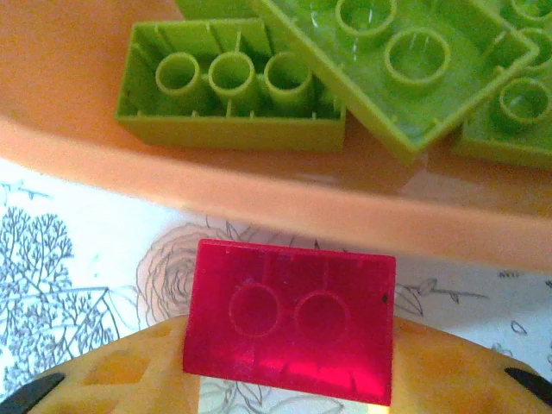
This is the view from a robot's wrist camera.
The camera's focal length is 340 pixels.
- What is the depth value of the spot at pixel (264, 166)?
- 4.3 inches
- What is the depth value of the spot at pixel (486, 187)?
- 3.8 inches
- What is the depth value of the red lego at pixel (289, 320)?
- 3.1 inches
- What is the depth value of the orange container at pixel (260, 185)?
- 1.6 inches
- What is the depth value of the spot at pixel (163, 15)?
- 4.7 inches
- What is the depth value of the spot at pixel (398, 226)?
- 1.5 inches
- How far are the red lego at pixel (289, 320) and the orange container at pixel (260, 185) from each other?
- 1.8 inches
